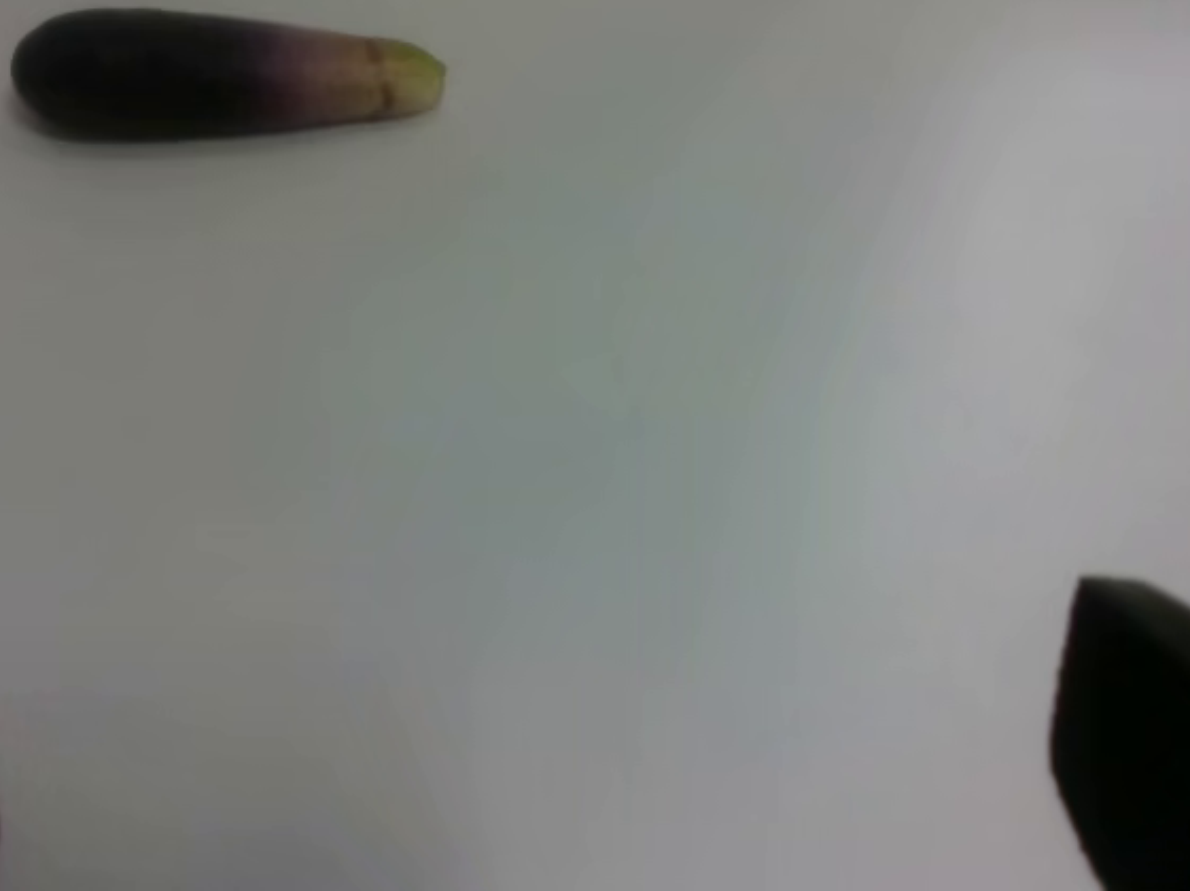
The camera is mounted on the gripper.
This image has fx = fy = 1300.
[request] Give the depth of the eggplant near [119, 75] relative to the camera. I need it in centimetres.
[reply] 46.7 centimetres.
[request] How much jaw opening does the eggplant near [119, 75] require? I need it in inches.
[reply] 1.6 inches.
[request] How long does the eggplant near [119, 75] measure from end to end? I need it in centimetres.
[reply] 15.5 centimetres.
